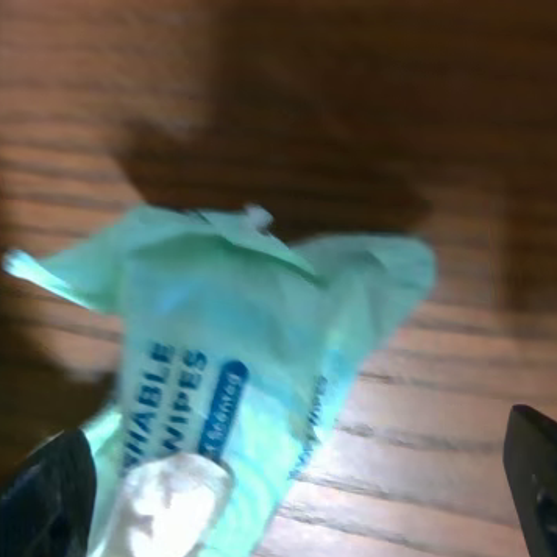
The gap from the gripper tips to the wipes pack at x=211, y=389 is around 20 millimeters.
